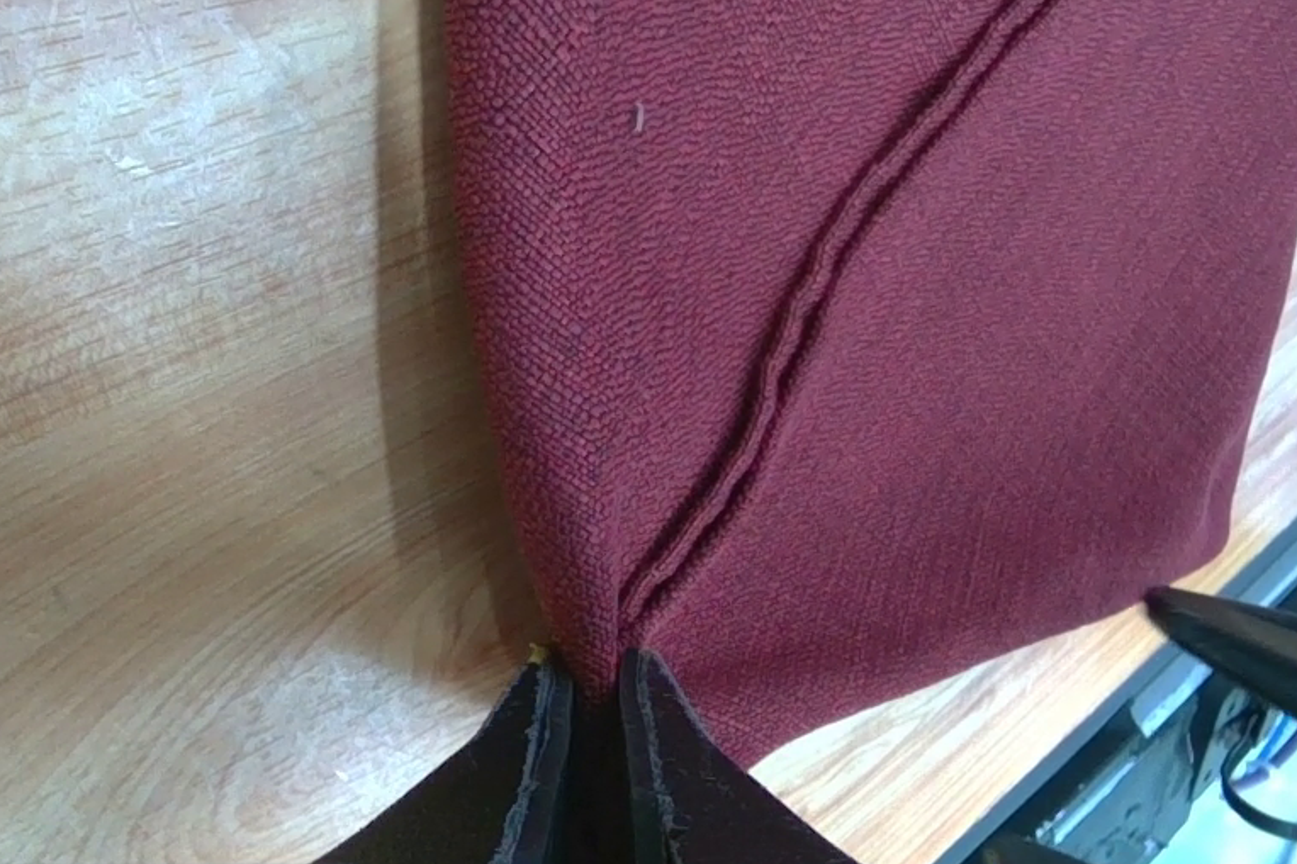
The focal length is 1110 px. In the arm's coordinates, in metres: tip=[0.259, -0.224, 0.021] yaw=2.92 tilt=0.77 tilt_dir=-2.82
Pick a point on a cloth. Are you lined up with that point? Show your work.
Cloth: at (883, 158)
Going straight down, the gripper lands at: (523, 623)
Error right in the image ≈ 0.063 m
Error up in the image ≈ 0.059 m
Image right, in the arm's axes = (cos(yaw), sin(yaw)) = (cos(2.92), sin(2.92)) = (-0.976, 0.220)
Image up, in the arm's axes = (-sin(yaw), cos(yaw)) = (-0.220, -0.976)
Move = error right × image right + error up × image up = 0.063 × (-0.976, 0.220) + 0.059 × (-0.220, -0.976) = (-0.074, -0.044) m
New position = tip + move = (0.259, -0.224) + (-0.074, -0.044) = (0.185, -0.268) m
Distance to move = √((-0.074)² + (-0.044)²) = 0.086 m
Lined up (within 0.02 m)? 0.086 ≥ 0.02, so no
